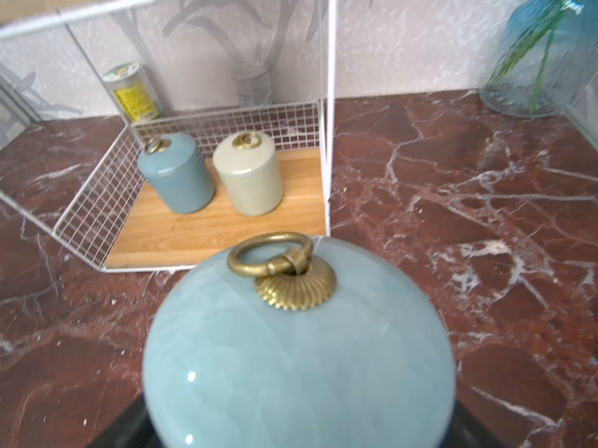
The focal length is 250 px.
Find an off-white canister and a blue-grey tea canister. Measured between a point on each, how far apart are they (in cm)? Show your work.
Off-white canister: at (247, 165), depth ≈ 27.9 cm
Blue-grey tea canister: at (172, 167), depth ≈ 30.1 cm
Gap across the image ≈ 9.3 cm
Depth gap = 30.1 − 27.9 = 2.2 cm
Straight-line distance = √(gap across the image² + depth gap²) = √(9.3² + 2.2²) = 9.6 cm
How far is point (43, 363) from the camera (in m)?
0.277
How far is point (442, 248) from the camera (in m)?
0.294
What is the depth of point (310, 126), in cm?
46.5
